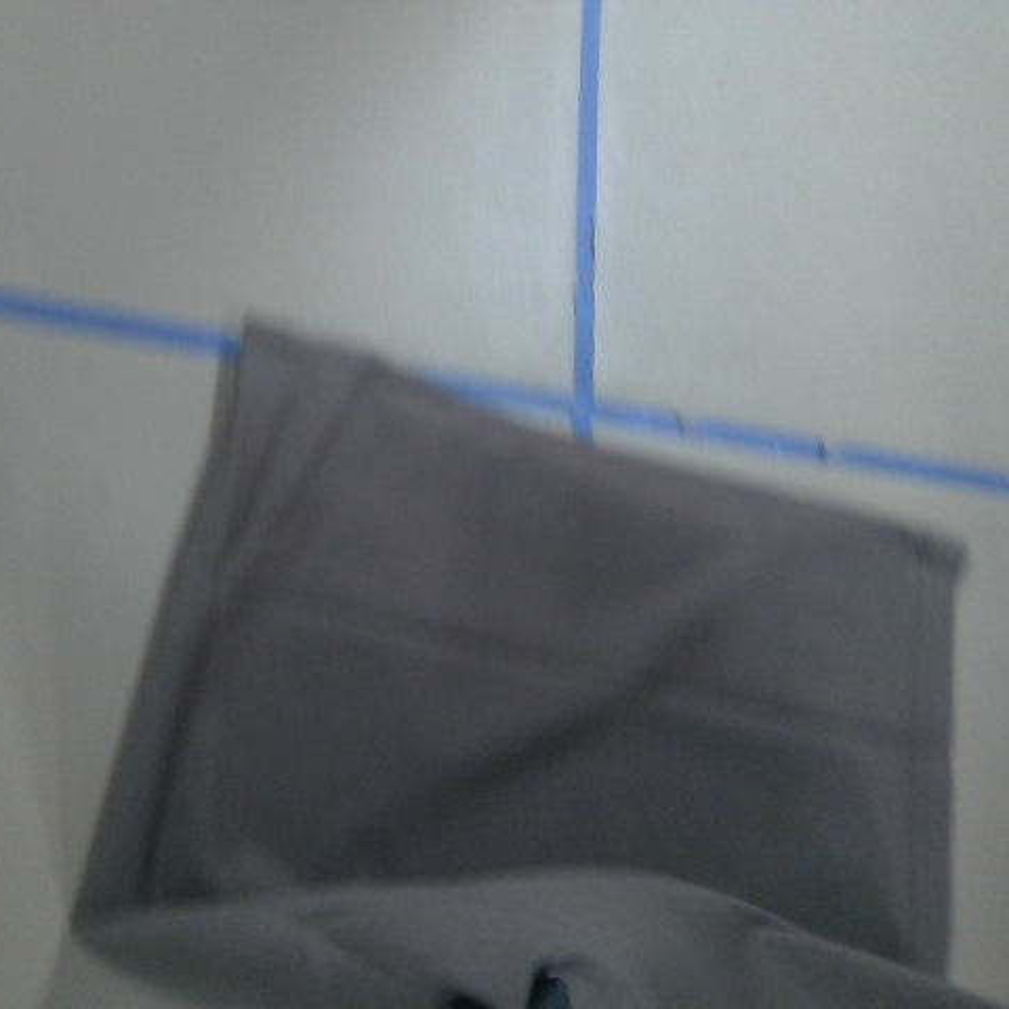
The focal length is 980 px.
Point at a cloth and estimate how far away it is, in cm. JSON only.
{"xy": [518, 715], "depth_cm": 39.0}
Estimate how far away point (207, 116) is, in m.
0.437
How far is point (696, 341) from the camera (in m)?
0.465
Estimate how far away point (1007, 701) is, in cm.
45.1
